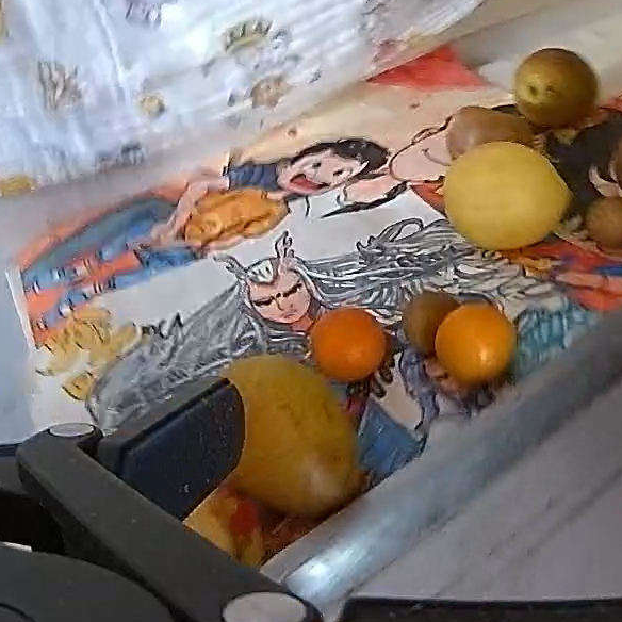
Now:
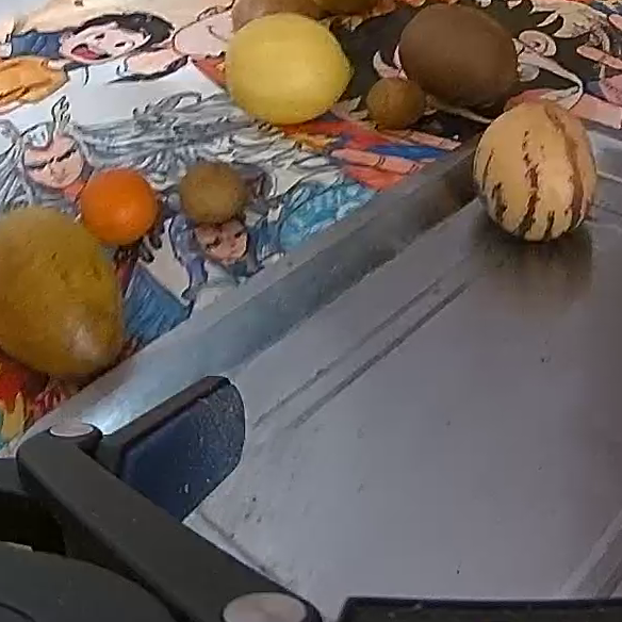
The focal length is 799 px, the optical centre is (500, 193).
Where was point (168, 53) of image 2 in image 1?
[387, 180]
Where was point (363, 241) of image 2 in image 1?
[590, 368]
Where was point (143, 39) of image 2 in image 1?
[360, 166]
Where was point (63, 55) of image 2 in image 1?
[281, 186]
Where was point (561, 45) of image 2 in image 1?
out of view
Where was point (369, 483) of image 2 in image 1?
hidden
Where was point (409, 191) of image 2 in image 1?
out of view
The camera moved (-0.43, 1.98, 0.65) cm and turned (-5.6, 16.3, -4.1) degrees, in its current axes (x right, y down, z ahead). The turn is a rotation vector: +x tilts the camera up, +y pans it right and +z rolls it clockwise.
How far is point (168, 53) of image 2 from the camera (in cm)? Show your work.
In image 1: (387, 180)
Lens distortion: too large to triangulate
Depth by eye ≈ 45.7 cm
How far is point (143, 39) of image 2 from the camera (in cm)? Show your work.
In image 1: (360, 166)
Lens distortion: too large to triangulate
Depth by eye ≈ 47.3 cm
